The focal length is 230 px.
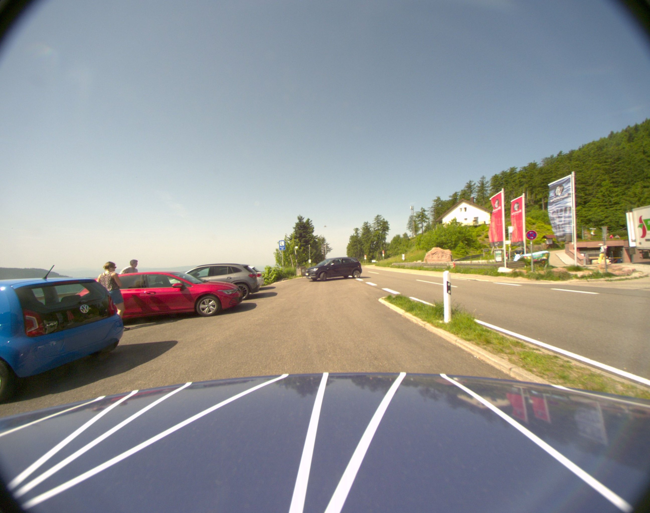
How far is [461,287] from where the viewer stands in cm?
1204

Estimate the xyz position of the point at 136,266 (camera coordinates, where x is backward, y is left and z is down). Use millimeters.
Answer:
(-8214, 6826, 286)

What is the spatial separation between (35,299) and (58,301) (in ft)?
0.72

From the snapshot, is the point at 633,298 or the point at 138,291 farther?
the point at 633,298

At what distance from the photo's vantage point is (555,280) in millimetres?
12454

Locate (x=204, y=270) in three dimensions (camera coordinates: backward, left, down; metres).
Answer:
(-9.03, 4.82, 0.46)

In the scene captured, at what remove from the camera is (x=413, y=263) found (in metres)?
32.9

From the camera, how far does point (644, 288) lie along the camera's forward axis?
9.71 metres

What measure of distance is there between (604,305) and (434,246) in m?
36.3

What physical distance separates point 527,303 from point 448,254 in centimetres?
2810

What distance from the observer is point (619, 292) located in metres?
9.24

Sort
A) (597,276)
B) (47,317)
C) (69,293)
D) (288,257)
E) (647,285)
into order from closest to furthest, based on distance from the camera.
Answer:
(47,317) < (69,293) < (647,285) < (597,276) < (288,257)

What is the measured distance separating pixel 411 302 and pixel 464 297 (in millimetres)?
2369

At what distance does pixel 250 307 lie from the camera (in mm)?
8379

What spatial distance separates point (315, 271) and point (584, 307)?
39.4 ft

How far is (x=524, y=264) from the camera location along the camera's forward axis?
15.5m

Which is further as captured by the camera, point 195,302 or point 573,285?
point 573,285

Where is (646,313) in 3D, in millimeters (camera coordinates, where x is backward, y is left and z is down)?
(-6085, -8525, 1448)

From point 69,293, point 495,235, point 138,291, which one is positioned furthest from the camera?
point 495,235

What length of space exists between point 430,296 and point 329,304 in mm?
4143

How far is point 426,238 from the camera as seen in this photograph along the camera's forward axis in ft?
137

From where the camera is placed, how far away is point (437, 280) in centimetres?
1666

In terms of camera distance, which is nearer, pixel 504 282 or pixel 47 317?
pixel 47 317
